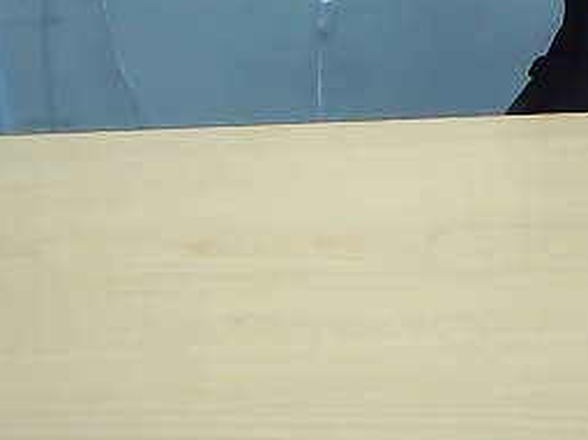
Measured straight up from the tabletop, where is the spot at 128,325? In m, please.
0.000 m
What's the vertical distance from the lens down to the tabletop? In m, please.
0.255 m
